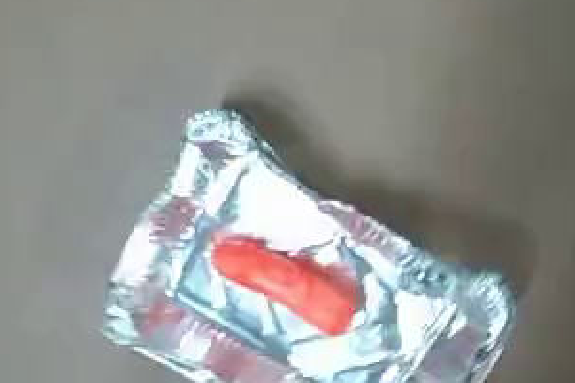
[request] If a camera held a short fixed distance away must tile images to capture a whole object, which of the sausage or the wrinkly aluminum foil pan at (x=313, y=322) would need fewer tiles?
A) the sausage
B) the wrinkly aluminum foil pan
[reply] A
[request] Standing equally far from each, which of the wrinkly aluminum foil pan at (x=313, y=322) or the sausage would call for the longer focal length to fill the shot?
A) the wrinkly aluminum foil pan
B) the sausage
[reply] B
